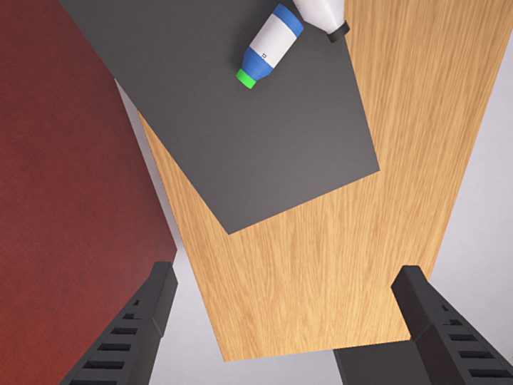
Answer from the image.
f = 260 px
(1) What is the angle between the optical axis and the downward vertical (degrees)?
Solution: 31
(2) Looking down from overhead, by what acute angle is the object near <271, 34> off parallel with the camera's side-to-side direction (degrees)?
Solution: 51
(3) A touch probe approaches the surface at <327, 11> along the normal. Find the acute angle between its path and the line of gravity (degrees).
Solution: 33
